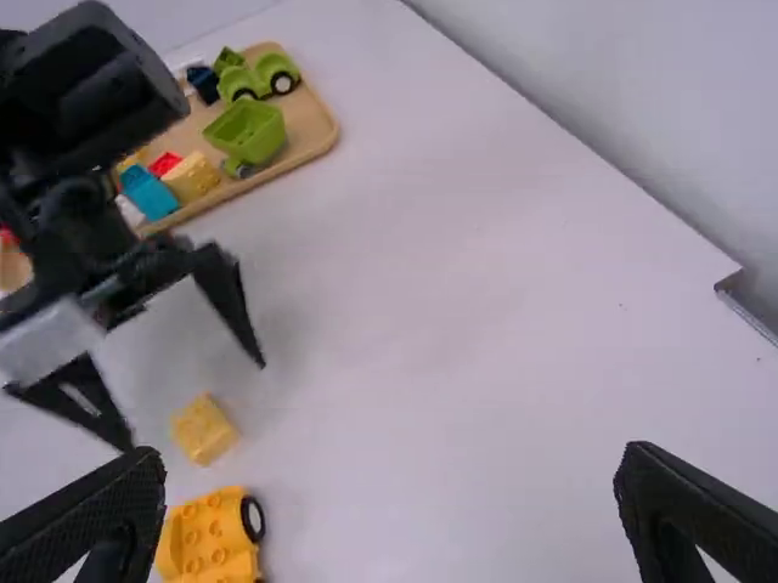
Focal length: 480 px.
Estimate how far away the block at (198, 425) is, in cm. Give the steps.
True size: about 4.1 cm
Opposite edges: (185, 408), (220, 453)
Size in the image = sqrt((220 - 185)^2 + (453 - 408)^2) = 57 px
Distance from the camera = focal length * true size / size in the image = 480 * 4.1 / 57 = 34.5 cm
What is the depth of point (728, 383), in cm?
29.4
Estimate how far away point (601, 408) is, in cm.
30.1
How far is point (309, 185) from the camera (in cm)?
47.6
